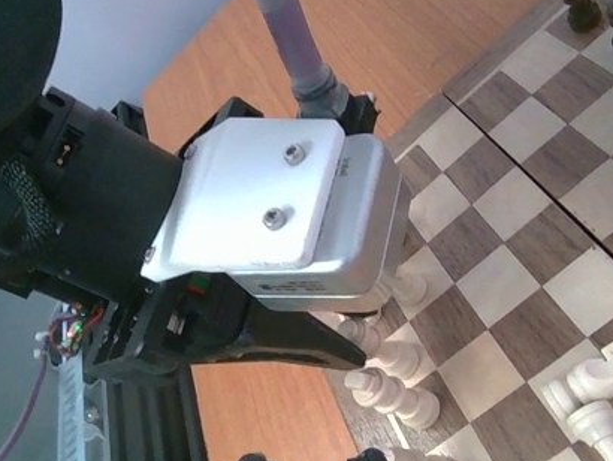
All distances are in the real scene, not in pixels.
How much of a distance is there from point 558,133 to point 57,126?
0.224 meters

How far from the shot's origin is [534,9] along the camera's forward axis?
0.332 meters

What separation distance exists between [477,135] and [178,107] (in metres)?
0.399

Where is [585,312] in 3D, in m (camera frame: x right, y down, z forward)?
(0.113, 0.033, 0.235)

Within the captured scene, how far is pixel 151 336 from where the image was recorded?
16.9 centimetres

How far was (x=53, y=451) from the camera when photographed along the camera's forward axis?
495 millimetres

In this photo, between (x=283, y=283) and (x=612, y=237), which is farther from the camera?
(x=612, y=237)

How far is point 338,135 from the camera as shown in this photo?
0.486ft

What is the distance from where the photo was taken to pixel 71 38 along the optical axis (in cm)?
70.8

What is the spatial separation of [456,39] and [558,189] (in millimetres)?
171

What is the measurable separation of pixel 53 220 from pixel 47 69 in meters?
0.067

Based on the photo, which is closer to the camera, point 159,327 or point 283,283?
point 283,283

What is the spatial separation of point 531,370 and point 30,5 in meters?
0.217

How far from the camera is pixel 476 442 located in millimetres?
239

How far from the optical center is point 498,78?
0.326 m

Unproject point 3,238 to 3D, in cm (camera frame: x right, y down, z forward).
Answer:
(-8.6, 0.2, 16.5)

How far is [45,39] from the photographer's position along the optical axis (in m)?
0.110

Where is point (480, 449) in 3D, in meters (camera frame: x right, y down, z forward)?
(0.072, 0.091, 0.236)

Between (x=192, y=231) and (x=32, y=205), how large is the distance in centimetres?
4.5

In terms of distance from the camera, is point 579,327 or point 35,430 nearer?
point 579,327

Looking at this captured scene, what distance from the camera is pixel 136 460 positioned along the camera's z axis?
417 millimetres

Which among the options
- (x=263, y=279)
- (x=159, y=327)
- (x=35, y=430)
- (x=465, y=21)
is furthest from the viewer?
(x=35, y=430)

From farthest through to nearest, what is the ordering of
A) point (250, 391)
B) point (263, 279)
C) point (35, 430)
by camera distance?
point (35, 430), point (250, 391), point (263, 279)
